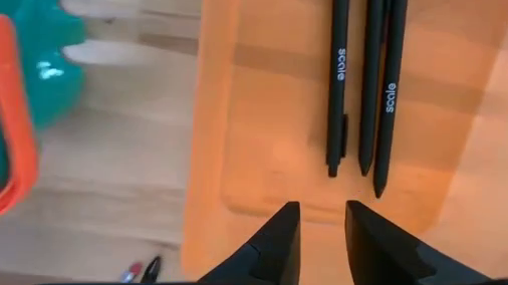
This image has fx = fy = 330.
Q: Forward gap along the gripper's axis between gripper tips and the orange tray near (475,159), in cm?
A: 12.9 centimeters
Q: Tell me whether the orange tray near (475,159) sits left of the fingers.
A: No
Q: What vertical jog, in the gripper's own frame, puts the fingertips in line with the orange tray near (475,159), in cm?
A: Down 2.8 centimeters
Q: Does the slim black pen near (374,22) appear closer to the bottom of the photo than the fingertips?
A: No
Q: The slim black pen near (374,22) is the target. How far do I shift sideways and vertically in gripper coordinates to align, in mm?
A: Right 37 millimeters, then up 64 millimeters
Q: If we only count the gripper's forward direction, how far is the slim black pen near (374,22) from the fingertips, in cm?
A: 11.4 centimeters
